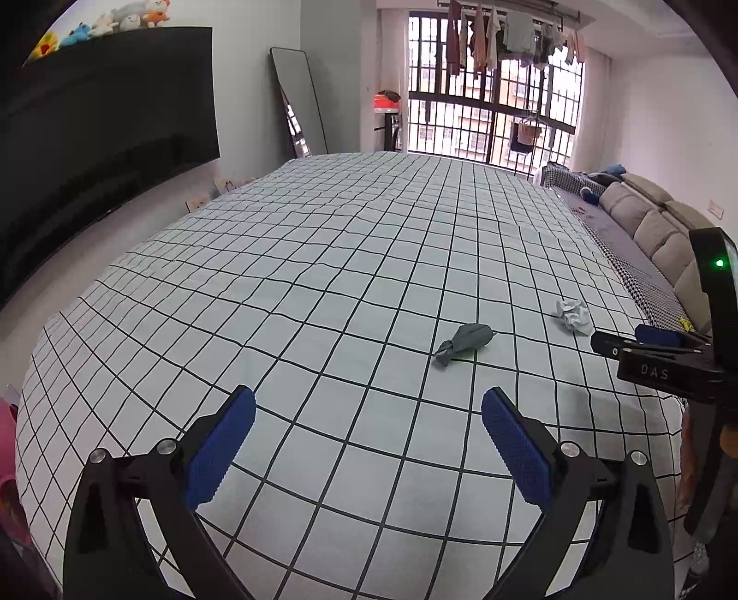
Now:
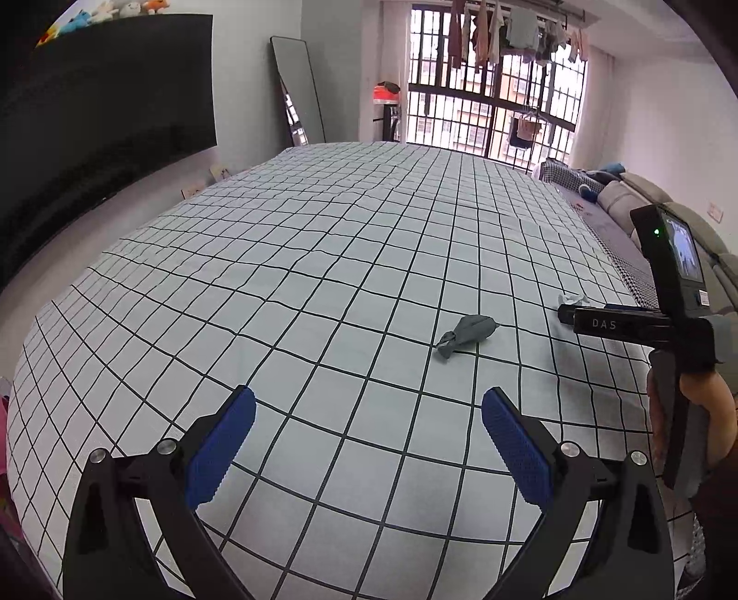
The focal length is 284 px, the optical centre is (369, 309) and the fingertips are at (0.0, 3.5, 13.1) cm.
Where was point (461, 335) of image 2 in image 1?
[459, 343]
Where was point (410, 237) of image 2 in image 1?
[410, 247]
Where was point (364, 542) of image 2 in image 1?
[364, 543]
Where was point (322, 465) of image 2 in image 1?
[324, 469]
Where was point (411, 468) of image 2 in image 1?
[410, 472]
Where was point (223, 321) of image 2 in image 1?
[229, 333]
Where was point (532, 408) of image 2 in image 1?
[529, 412]
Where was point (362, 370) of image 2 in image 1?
[363, 379]
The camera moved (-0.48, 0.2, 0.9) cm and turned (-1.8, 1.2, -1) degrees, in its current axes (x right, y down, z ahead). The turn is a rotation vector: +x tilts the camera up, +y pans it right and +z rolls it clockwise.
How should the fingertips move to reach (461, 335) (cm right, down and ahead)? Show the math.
In image 1: (459, 343)
Lens distortion: small
Corrected for the turn = (459, 343) rotated by (1.8, -1.2, 1) degrees = (452, 335)
Disparity in x = 452 - 461 = -9 px, too small to triangulate
Depth by eye ≈ 21.3 cm
Right of the camera ≈ 7.1 cm
Down from the camera ≈ 2.0 cm
Offset = (right, down, depth) - fingertips = (7.1, 2.0, 21.3) - (0.0, 3.5, 13.1) = (7.1, -1.5, 8.2) cm
Is that point where the fingertips would close? no
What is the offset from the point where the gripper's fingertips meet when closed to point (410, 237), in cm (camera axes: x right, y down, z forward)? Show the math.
In image 1: (410, 247)
Lens distortion: small
Corrected for the turn = (410, 247) rotated by (1.8, -1.2, 1) degrees = (405, 238)
Disparity in x = 405 - 410 = -5 px, too small to triangulate
Depth by eye ≈ 35.6 cm
Right of the camera ≈ 5.3 cm
Down from the camera ≈ -9.4 cm
Offset = (right, down, depth) - fingertips = (5.3, -9.4, 35.6) - (0.0, 3.5, 13.1) = (5.3, -12.9, 22.5) cm
Is that point where the fingertips would close? no
